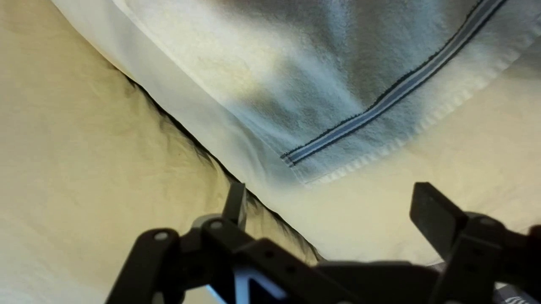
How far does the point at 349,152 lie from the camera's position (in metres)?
0.303

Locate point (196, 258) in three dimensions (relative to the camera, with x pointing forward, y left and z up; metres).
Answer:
(0.112, 0.027, -0.038)

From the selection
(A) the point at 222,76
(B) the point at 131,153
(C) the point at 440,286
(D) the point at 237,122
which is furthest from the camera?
(B) the point at 131,153

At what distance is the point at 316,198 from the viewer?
35.6 cm

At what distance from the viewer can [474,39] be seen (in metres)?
0.238

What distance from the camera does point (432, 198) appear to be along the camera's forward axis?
141 millimetres

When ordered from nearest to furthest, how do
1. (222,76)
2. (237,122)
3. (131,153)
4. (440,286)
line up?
(440,286) → (222,76) → (237,122) → (131,153)

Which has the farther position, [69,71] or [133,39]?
[69,71]

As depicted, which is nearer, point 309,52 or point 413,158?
point 309,52

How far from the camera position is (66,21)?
329 mm

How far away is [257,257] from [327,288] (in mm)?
23

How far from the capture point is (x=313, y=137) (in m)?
0.298

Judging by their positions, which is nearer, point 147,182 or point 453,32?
point 453,32

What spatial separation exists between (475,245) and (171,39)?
0.879ft

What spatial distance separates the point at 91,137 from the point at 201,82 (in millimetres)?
158

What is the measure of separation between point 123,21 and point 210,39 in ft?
0.294

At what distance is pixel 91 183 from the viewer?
0.362m

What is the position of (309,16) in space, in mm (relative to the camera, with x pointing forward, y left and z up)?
(238, -29, 106)

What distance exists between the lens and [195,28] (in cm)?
25.9

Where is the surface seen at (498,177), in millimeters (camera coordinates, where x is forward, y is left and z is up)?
(300, -219, -23)

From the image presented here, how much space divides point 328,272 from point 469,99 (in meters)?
0.240

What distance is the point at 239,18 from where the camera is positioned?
0.246 m

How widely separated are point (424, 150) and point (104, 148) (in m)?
0.342
